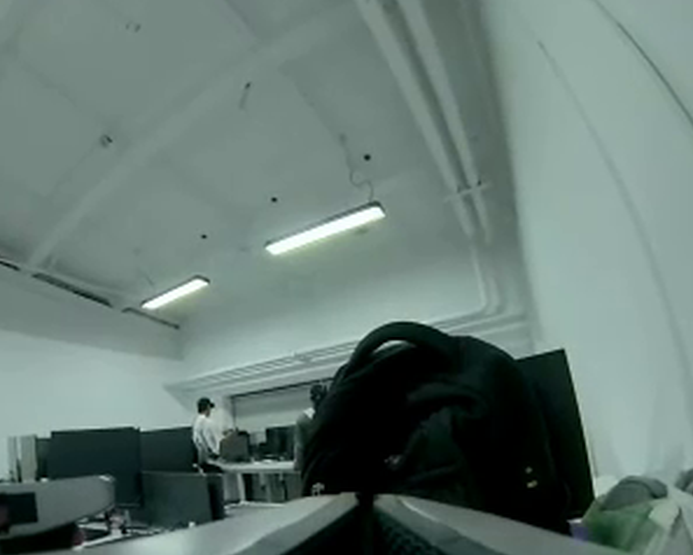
the backpack near (x=432, y=406) distance from viewpoint ... 0.4 m
which nearer the surface at (x=668, y=222) or the surface at (x=495, y=234) ... the surface at (x=668, y=222)
camera depth of the surface at (x=330, y=308) ... 4.0 m
